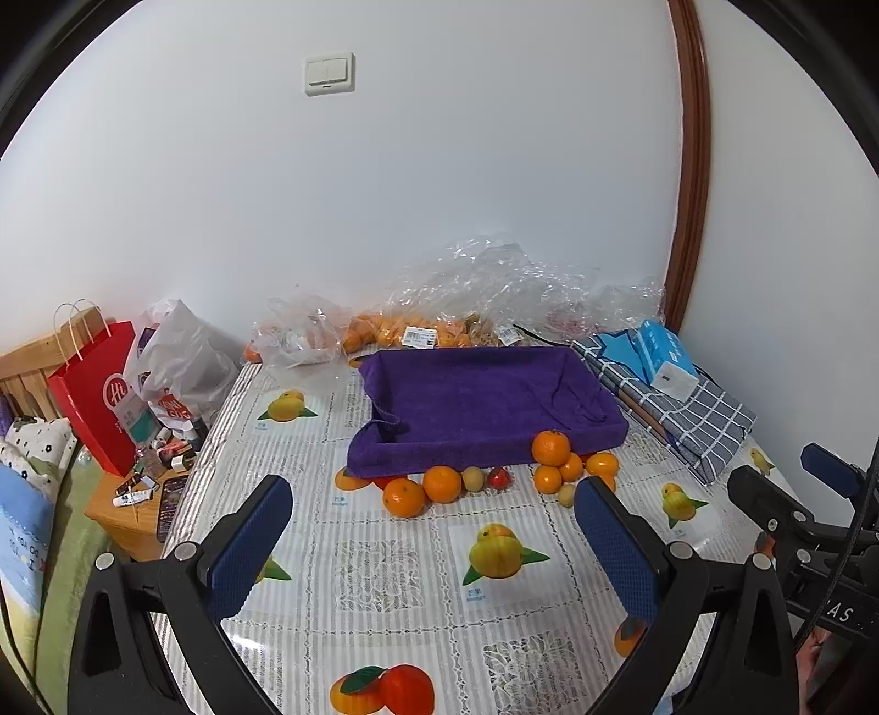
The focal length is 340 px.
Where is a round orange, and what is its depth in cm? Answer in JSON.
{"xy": [550, 447], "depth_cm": 33.9}
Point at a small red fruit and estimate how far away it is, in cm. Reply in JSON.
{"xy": [499, 477], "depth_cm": 34.7}
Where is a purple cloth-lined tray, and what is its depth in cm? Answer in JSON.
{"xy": [459, 408], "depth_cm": 46.2}
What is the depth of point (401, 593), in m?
0.252
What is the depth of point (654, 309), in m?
0.680
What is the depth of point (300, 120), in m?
0.432
